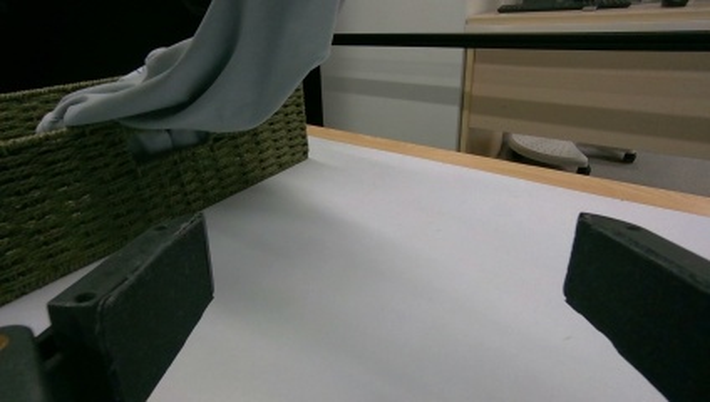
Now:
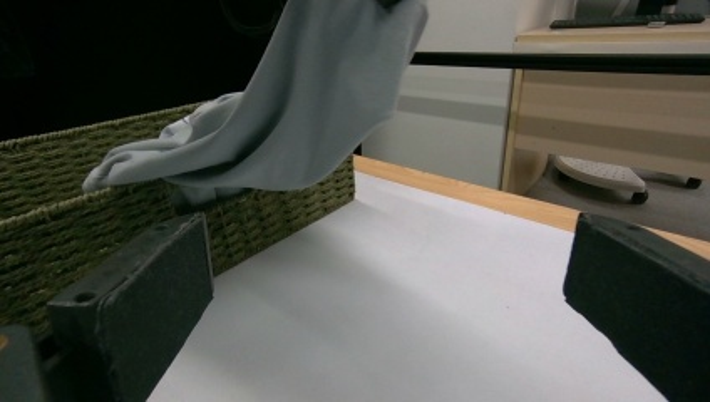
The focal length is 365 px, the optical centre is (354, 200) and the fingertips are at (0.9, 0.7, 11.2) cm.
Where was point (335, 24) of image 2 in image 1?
out of view
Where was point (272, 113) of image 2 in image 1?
[221, 54]
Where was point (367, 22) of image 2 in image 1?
out of view
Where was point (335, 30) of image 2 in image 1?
out of view
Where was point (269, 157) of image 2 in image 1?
[220, 96]
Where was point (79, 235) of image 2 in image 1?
[37, 172]
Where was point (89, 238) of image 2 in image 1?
[48, 176]
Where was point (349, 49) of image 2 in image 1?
out of view
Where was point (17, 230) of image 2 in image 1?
out of view
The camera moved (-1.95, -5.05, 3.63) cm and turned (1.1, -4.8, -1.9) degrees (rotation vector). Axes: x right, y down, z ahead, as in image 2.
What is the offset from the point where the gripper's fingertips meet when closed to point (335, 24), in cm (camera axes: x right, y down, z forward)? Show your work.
Match in image 1: out of view, so can't triangulate
Estimated depth ≈ 19.3 cm
Right of the camera = (x - centre x) × depth / focal length = (335 - 354) × 19.3 / 365 = -1.0 cm
Down from the camera = (y - centre y) × depth / focal length = (24 - 200) × 19.3 / 365 = -9.3 cm
Offset = (right, down, depth) - fingertips = (-1.0, -9.3, 19.3) - (0.9, 0.7, 11.2) = (-1.9, -10.0, 8.1) cm
Between the fingers? no
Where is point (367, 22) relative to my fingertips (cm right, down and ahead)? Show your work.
Match in image 1: out of view, so can't triangulate
Estimated depth ≈ 19.1 cm
Right of the camera = (x - centre x) × depth / focal length = (367 - 354) × 19.1 / 365 = 0.7 cm
Down from the camera = (y - centre y) × depth / focal length = (22 - 200) × 19.1 / 365 = -9.3 cm
Offset = (right, down, depth) - fingertips = (0.7, -9.3, 19.1) - (0.9, 0.7, 11.2) = (-0.2, -10.0, 7.9) cm
Between the fingers? no
